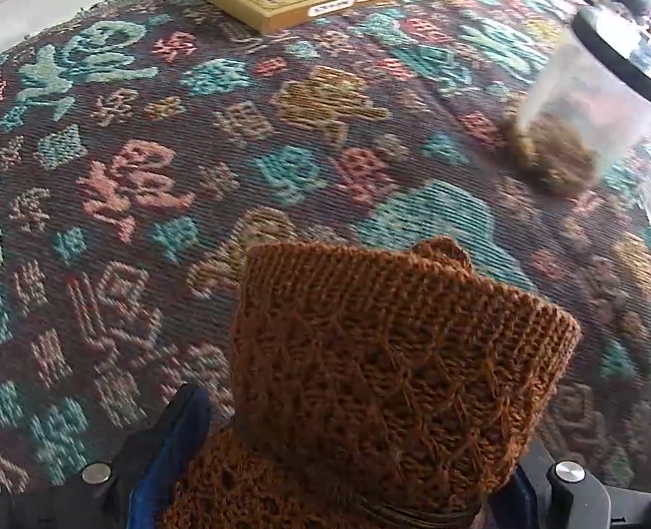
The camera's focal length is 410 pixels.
Less than 8.4 cm from the camera: is that where the lidded jar seen at (582, 106) is? Return JSON.
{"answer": false}
Given the patterned tablecloth seen at (137, 185) and the surface at (77, 337), return the one closer to the camera. Return JSON.
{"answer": "surface at (77, 337)"}
What distance separates the surface at (177, 299) from the camera in cm? Return JSON.
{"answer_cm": 18.8}
What's the z-distance of the surface at (143, 226) from the camera in cm? Return JSON.
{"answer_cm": 20.4}
Quick one: depth of the surface at (270, 428) in cm? Return JSON.
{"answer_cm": 8.7}
What is the true 3D distance from the patterned tablecloth seen at (137, 185) to the lidded jar seen at (582, 106) in cm? Return JSON.
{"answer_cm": 27.2}
